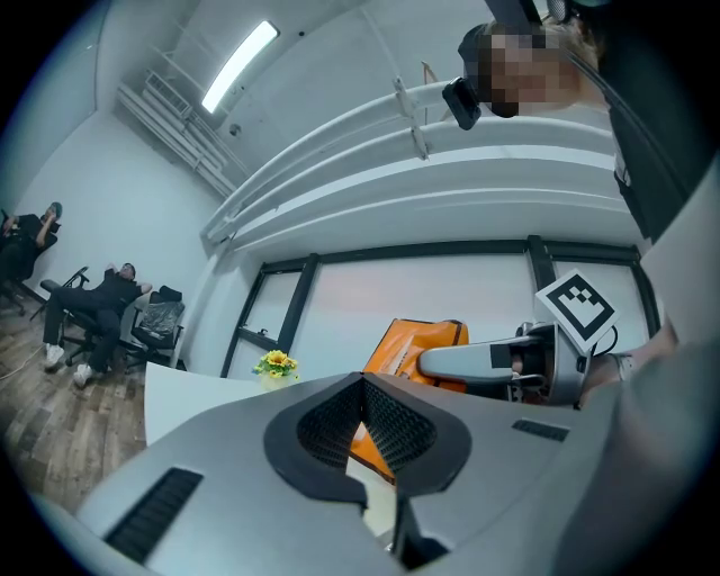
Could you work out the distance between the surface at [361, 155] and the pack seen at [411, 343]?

~1046 millimetres.

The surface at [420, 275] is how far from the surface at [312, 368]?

~1009 millimetres.

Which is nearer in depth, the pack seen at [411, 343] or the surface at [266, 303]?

The pack seen at [411, 343].

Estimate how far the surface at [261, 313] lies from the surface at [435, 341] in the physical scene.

~1950 millimetres.

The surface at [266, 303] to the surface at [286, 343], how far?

~690 millimetres.

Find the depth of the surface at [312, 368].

~1154 millimetres.

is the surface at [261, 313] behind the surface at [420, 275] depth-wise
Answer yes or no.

Yes.

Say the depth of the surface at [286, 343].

~1283 millimetres.

